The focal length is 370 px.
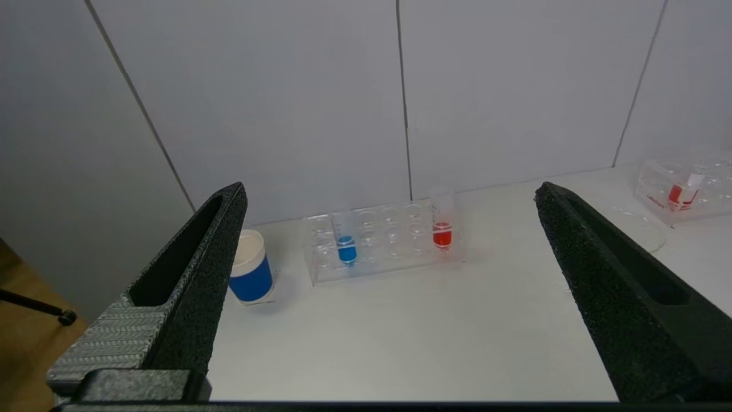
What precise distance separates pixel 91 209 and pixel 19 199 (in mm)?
125

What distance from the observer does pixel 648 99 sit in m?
0.638

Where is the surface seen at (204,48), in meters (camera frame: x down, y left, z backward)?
(-0.220, 0.225, -0.523)

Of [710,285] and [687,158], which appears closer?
[710,285]

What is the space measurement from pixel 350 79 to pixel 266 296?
35.4 centimetres

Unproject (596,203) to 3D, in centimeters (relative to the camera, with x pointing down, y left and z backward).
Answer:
(0.1, -39.5, -61.8)

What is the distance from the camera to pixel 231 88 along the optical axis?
561 mm

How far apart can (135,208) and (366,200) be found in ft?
1.499

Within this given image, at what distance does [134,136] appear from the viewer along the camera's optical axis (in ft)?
1.995

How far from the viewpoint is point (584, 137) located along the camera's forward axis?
671 millimetres

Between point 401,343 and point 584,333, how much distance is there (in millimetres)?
220

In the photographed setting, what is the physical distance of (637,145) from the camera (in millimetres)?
691

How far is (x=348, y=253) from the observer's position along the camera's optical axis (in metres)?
0.565

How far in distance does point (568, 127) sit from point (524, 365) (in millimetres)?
436

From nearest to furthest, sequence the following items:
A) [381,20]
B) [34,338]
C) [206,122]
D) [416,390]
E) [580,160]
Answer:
[416,390] → [381,20] → [206,122] → [580,160] → [34,338]

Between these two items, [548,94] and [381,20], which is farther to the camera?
[548,94]

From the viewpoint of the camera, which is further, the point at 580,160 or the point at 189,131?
the point at 580,160

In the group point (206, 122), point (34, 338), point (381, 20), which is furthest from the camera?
point (34, 338)

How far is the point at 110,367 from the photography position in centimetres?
6.1

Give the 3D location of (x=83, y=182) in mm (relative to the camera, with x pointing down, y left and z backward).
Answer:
(-39, 513, -672)

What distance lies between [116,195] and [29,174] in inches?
5.63

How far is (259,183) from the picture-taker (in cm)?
67.5

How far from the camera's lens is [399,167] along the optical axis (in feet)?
2.195
